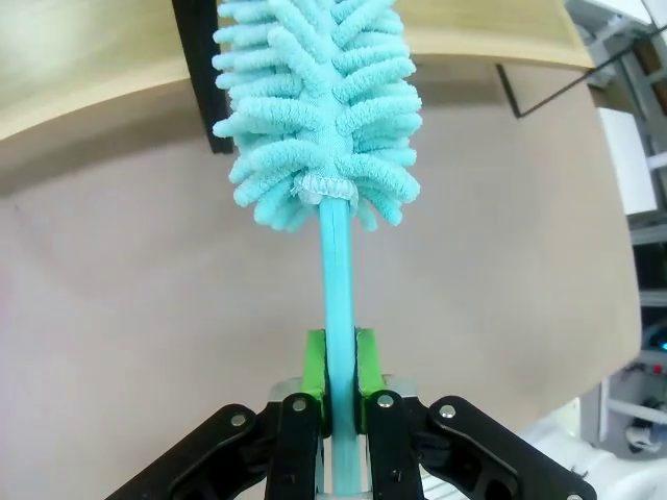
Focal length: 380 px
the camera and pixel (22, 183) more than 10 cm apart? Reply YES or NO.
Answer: YES
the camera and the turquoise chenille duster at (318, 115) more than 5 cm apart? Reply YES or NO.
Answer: YES
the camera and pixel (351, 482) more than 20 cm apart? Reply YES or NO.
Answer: NO
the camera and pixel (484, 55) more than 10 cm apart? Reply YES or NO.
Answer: YES
